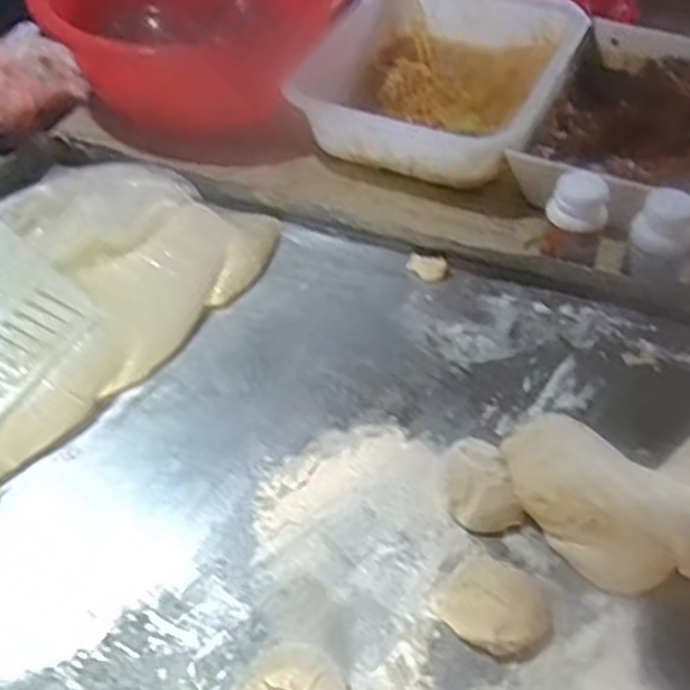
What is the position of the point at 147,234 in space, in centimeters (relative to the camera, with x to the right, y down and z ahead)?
(-16.2, -9.0, 71.5)

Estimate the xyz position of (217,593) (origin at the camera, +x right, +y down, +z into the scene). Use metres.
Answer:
(-0.083, 0.162, 0.546)

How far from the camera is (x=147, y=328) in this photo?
2.245ft

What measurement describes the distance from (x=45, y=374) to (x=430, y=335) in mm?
295

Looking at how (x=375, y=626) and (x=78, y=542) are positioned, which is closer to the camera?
(x=375, y=626)

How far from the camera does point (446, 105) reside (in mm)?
932

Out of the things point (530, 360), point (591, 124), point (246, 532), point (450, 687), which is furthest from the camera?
point (591, 124)

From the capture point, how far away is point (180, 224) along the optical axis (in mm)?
731

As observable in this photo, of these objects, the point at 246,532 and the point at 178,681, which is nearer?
the point at 178,681

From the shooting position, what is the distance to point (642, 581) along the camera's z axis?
0.523 m

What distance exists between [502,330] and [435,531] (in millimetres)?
192

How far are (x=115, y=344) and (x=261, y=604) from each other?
0.247 m

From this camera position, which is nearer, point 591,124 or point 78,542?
point 78,542

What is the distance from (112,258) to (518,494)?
0.374 meters

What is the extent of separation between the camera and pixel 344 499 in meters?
0.583

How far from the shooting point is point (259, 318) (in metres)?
0.709

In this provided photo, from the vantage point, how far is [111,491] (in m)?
0.604

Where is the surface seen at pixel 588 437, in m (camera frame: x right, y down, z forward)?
(0.172, 0.065, 0.579)

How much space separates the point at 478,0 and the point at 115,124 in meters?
0.439

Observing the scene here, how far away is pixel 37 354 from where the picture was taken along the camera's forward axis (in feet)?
2.113

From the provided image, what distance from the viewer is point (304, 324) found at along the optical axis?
70.0cm

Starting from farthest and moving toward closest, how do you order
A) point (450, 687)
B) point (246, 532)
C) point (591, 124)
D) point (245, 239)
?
point (591, 124)
point (245, 239)
point (246, 532)
point (450, 687)

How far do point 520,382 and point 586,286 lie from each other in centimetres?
11.0
